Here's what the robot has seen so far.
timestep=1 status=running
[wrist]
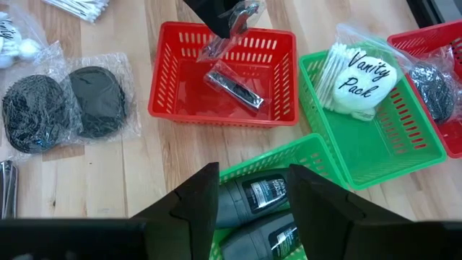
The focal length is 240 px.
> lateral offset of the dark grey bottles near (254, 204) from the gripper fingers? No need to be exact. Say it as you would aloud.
Right by eleven millimetres
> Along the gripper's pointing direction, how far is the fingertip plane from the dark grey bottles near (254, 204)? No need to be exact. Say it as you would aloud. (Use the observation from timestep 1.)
Ninety-three millimetres
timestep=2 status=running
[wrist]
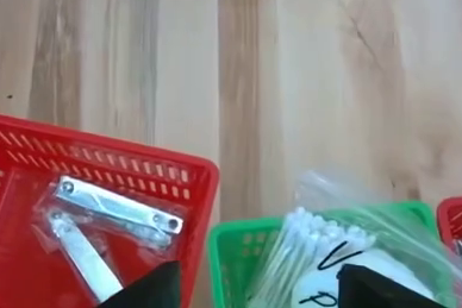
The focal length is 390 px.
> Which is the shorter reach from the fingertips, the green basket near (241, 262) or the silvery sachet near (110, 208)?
The green basket
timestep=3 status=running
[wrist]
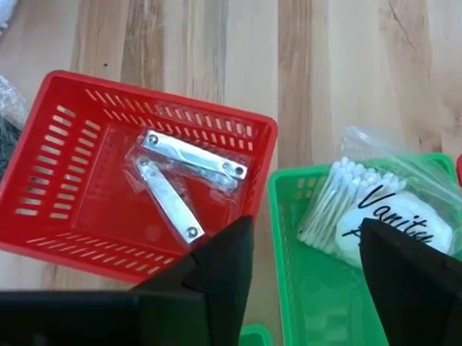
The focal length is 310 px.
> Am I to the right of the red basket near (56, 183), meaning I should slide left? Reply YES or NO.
YES
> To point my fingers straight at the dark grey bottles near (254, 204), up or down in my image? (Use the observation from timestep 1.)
Down
